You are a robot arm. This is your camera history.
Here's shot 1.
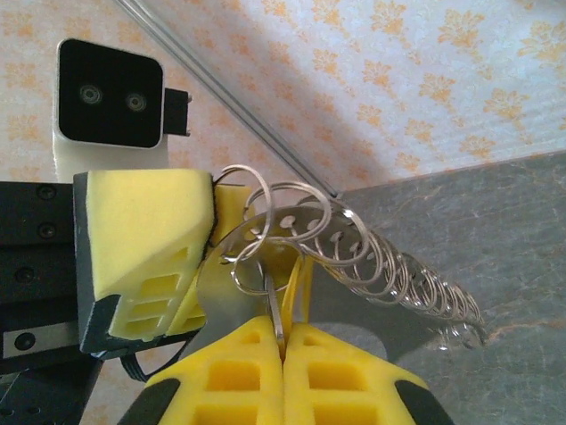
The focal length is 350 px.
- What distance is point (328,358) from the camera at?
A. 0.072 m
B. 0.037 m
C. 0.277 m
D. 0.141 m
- A. 0.072 m
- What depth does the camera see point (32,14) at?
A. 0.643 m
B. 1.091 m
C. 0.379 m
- A. 0.643 m
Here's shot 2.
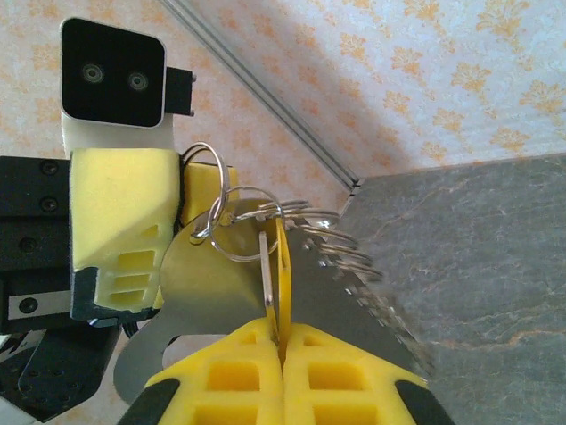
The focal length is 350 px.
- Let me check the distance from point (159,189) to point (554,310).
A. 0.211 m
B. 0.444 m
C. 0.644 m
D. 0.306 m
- B. 0.444 m
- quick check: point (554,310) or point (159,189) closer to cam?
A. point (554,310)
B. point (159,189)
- B. point (159,189)
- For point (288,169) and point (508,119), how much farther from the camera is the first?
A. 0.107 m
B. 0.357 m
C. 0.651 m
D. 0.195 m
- B. 0.357 m
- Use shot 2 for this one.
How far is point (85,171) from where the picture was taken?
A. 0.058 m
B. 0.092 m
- B. 0.092 m
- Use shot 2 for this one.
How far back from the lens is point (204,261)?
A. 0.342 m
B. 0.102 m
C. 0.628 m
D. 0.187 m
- B. 0.102 m
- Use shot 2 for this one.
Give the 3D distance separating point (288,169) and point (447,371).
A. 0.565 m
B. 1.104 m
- A. 0.565 m
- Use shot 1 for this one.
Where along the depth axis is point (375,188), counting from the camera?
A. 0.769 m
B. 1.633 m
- A. 0.769 m
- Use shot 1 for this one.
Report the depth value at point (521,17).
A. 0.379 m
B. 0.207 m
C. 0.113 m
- A. 0.379 m
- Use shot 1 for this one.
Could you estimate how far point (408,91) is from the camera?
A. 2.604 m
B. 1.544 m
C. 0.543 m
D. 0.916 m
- C. 0.543 m
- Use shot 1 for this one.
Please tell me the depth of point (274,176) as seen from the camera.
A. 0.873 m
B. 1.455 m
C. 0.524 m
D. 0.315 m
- A. 0.873 m
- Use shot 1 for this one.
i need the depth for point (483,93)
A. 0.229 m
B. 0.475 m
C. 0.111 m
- B. 0.475 m
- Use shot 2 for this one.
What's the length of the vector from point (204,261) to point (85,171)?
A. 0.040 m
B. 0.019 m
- A. 0.040 m
